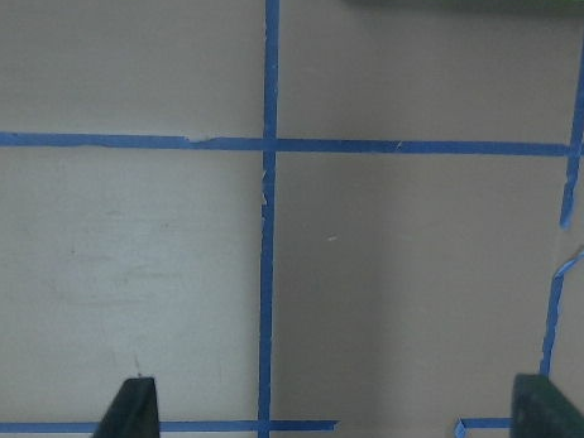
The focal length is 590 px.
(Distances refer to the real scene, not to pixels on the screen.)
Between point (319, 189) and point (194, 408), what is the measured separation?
20.7 cm

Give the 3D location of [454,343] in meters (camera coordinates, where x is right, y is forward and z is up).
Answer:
(0.134, 0.485, -0.104)

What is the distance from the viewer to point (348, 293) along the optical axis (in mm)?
470

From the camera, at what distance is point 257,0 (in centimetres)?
42.6

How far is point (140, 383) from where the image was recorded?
0.137 meters

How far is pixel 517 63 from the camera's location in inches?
17.53

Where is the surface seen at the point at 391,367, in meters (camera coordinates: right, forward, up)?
(0.082, 0.485, -0.124)

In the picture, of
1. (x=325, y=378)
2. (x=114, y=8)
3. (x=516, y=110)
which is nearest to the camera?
(x=114, y=8)

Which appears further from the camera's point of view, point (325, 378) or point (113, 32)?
point (325, 378)

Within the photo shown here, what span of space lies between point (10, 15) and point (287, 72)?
19.7 cm

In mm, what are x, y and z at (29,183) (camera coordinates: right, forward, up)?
(-194, 438, 26)

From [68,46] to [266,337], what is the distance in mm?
262

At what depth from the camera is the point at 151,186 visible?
1.455ft

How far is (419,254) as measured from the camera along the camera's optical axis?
1.536 feet

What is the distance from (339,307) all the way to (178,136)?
18.2cm

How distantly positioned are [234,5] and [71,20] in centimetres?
11.4

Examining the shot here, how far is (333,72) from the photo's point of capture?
43.8 cm

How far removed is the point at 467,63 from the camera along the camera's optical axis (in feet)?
1.453

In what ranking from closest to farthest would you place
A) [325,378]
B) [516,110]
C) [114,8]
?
[114,8] < [516,110] < [325,378]

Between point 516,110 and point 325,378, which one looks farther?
point 325,378

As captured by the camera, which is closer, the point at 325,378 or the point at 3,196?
the point at 3,196

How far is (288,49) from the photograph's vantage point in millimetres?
433

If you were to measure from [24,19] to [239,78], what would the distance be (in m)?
0.154
